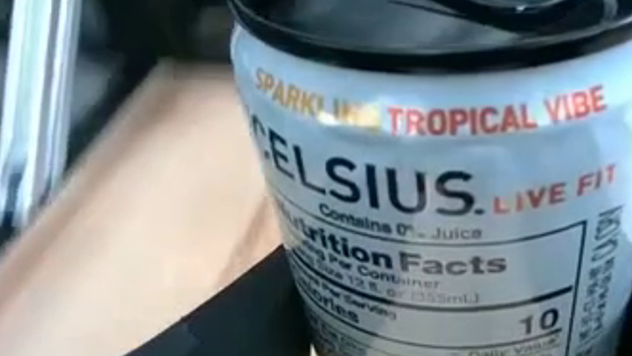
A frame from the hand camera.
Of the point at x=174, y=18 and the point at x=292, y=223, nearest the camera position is the point at x=292, y=223.
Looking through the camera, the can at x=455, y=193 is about 62mm away.
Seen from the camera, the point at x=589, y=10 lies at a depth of 65mm.
